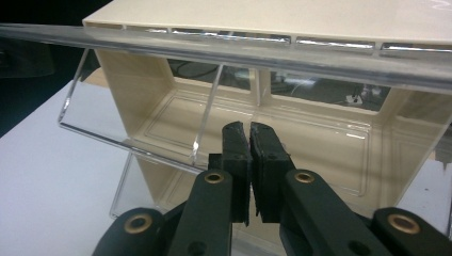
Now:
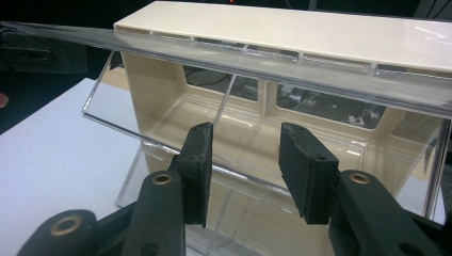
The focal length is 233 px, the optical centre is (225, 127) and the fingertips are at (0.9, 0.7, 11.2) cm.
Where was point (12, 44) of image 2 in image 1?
out of view
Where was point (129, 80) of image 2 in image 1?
[108, 80]
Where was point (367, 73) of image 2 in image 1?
[371, 52]
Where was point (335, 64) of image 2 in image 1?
[333, 45]
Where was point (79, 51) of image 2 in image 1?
[41, 51]
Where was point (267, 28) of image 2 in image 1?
[252, 11]
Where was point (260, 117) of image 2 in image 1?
[255, 109]
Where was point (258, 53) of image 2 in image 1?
[245, 40]
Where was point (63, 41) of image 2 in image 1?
[19, 40]
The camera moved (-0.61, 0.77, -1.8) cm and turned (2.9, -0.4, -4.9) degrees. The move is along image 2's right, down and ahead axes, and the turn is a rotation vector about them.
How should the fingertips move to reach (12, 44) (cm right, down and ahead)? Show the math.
Same point in image 1: out of view, so can't triangulate
Estimated depth ≈ 13.9 cm
Right of the camera ≈ -12.9 cm
Down from the camera ≈ -5.0 cm
From the fingertips = (right, down, depth) - fingertips = (-12.9, -5.0, 13.9) - (0.9, 0.7, 11.2) = (-13.8, -5.7, 2.7) cm
Between the fingers? no
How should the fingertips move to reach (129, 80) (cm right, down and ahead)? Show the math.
Same point in image 1: (108, 80)
Lens distortion: small
Corrected for the turn = (108, 80) rotated by (-2.9, 0.4, 4.9) degrees = (115, 83)
Disparity in x = 115 - 129 = -14 px
Pixels from centre = 115 - 225 = -110 px
Depth = (focal length · move right - pixels from centre · move ahead) / disparity = (233 · (-0.61) - (-110) · (-1.8)) / (-14) = (-142.13 - 198) / (-14) = -340.13 / (-14) = 24.3 cm
Right of the camera = (x - centre x) · depth / focal length = (129 - 225) · 24.3 / 233 = -10.0 cm
Down from the camera = (y - centre y) · depth / focal length = (80 - 127) · 24.3 / 233 = -4.9 cm
From the fingertips = (right, down, depth) - fingertips = (-10.0, -4.9, 24.3) - (0.9, 0.7, 11.2) = (-10.9, -5.6, 13.1) cm
Between the fingers? no
